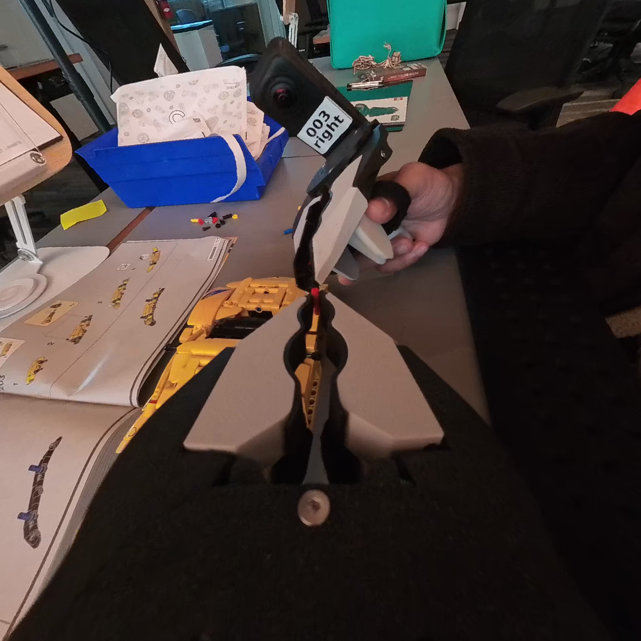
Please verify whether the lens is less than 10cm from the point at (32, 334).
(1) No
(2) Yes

1

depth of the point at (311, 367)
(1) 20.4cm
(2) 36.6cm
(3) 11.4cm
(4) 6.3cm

1

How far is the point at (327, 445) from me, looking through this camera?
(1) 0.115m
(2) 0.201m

2

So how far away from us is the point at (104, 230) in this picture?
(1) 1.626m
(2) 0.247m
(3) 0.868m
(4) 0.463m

4

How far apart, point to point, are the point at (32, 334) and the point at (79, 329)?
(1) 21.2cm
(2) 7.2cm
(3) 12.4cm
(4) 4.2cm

4

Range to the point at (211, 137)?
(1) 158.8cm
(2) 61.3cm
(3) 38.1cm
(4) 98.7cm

3

